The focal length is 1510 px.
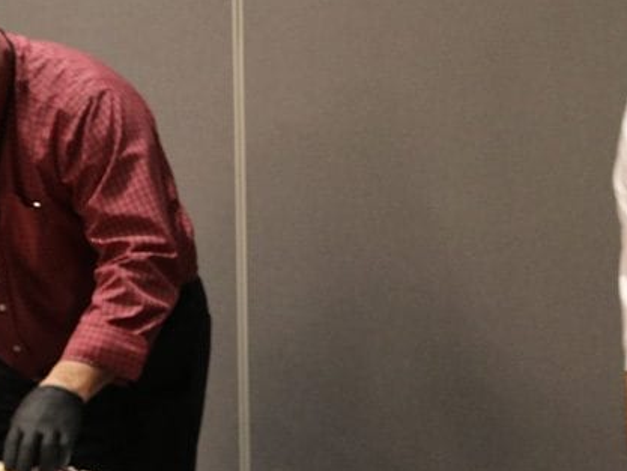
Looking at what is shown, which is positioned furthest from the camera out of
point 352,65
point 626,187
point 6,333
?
point 352,65

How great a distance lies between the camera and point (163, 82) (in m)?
3.39

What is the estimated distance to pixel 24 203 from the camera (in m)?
2.43

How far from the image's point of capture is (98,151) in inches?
93.4

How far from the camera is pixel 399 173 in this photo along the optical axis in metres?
3.00

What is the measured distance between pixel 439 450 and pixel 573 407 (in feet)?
1.10

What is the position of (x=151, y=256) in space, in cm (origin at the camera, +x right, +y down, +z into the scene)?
(-25, 3, 230)

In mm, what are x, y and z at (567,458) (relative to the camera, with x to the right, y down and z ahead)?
(465, 408, 2813)

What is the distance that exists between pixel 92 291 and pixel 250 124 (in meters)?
0.82

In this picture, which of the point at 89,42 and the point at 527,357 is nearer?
the point at 527,357

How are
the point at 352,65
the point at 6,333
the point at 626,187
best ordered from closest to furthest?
the point at 626,187, the point at 6,333, the point at 352,65

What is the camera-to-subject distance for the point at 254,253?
3278mm

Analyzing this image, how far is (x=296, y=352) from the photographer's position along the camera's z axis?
323 cm

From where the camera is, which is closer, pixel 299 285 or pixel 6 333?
pixel 6 333

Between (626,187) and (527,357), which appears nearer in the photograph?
(626,187)

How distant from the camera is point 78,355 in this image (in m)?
2.21

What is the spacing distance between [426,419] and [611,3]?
0.90 metres

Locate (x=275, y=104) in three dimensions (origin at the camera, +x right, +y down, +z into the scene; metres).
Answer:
(-0.08, -0.27, 3.18)

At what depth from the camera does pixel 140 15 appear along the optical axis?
3.41m

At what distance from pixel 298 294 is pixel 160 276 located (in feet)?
3.03

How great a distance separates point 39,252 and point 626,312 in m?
1.07

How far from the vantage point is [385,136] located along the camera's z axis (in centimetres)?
301

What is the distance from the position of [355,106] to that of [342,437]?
0.69 metres
